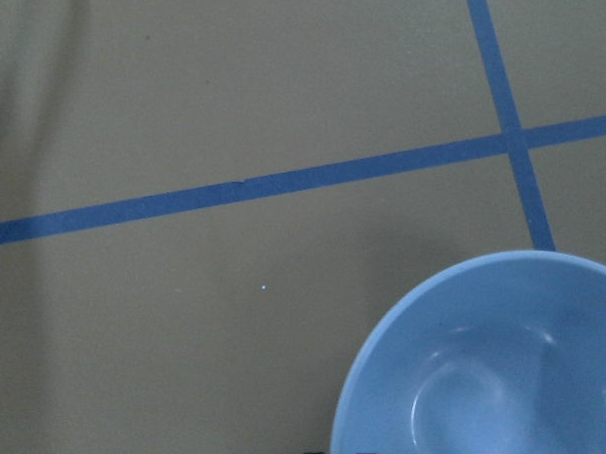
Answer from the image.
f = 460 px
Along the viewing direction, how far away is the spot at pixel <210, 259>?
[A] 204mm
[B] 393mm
A

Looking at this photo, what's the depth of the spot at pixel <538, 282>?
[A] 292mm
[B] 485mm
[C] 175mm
C

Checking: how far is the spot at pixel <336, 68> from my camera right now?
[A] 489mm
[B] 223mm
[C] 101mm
B

